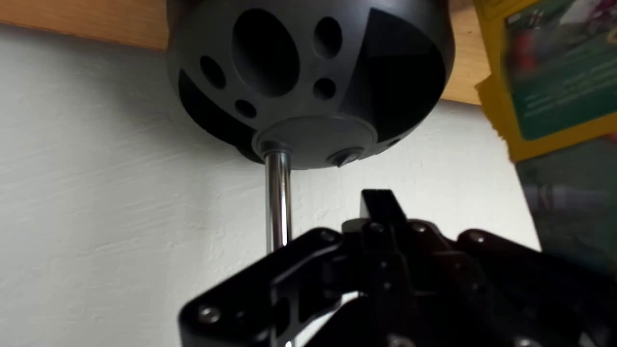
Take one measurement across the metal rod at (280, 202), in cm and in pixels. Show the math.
Actual size ≈ 1.3 cm
Opposite edges: (266, 202), (291, 202)
Apparent size = 291 - 266 = 25 px
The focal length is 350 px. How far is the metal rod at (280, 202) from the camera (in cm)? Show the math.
Depth = focal length * actual size / apparent size = 350 * 1.3 / 25 = 18.2 cm
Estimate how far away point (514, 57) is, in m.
0.14
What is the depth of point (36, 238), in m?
0.22
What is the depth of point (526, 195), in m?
0.12
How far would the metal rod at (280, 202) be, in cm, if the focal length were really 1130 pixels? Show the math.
Depth = focal length * actual size / apparent size = 1130 * 1.3 / 25 = 58.8 cm
